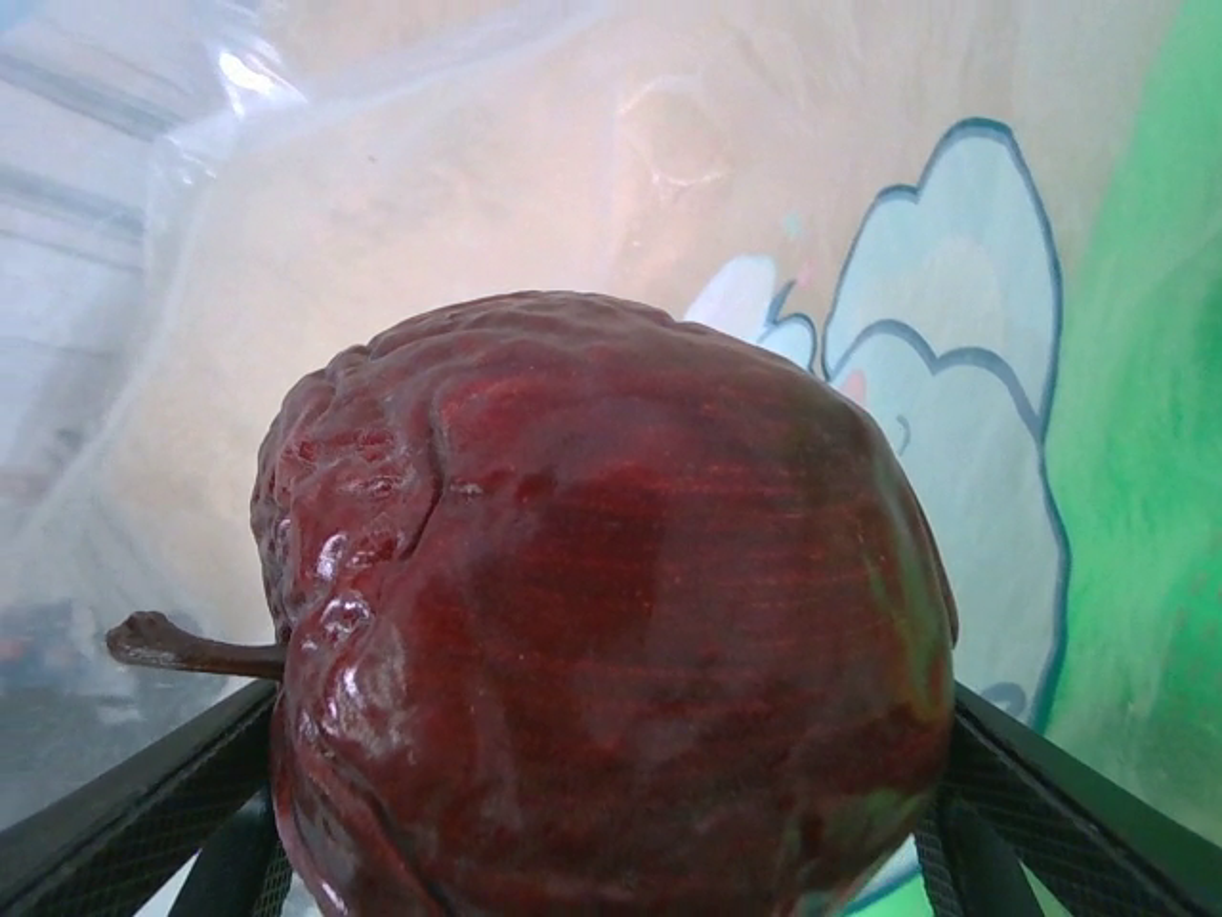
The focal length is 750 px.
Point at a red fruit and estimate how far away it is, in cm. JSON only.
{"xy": [613, 610], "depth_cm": 6.8}
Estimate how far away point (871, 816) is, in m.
0.07
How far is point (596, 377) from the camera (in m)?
0.08
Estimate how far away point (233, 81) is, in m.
0.50
